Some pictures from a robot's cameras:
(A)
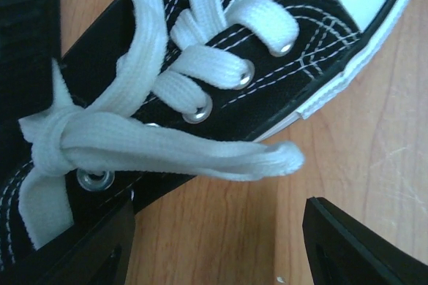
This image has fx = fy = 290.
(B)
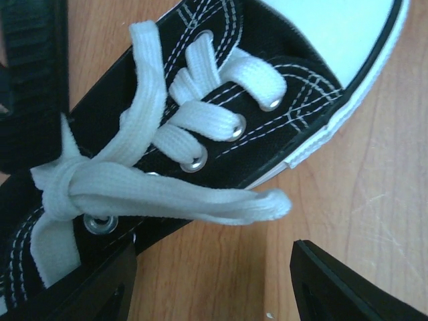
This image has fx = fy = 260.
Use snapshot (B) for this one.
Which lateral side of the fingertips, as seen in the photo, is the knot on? Left
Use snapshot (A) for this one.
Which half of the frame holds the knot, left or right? Left
